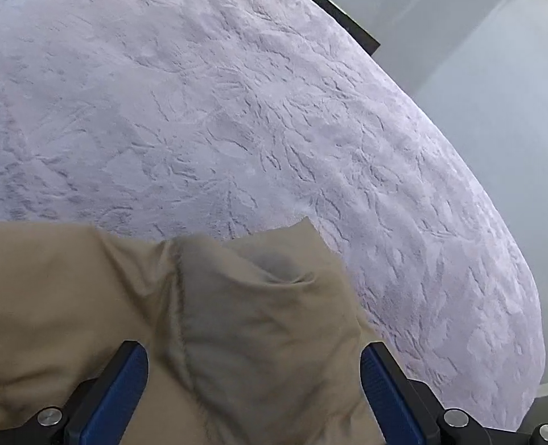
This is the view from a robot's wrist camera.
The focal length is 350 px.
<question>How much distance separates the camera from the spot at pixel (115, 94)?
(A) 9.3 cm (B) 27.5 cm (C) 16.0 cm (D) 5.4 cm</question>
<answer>B</answer>
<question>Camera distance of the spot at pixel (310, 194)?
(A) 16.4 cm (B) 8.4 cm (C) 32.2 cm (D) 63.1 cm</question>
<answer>C</answer>
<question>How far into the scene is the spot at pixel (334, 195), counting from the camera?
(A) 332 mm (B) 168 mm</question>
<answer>A</answer>
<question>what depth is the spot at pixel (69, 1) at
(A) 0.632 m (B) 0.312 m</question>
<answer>B</answer>
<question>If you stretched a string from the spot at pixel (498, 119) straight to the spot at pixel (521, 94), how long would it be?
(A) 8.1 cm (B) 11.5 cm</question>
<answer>B</answer>
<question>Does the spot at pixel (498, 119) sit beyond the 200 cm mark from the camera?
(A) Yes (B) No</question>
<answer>B</answer>
